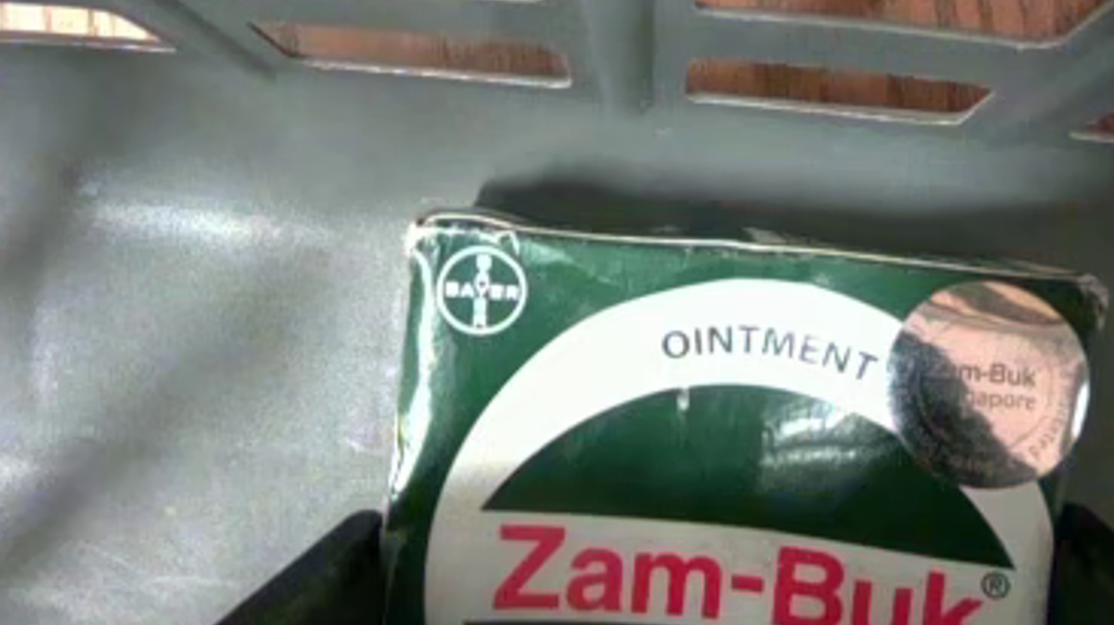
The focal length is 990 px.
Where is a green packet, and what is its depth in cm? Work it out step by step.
Location: (739, 429)
Edge pixels: (392, 480), (1052, 532)
Span in pixels = √((1052 − 392)² + (532 − 480)²) = 662 px
True span ≈ 5.5 cm
Distance from the camera = focal length × true span ÷ span in pixels = 990 × 5.5 ÷ 662 = 8.2 cm
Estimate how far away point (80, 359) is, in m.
0.105
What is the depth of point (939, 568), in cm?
8.0
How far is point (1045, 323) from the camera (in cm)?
8.2
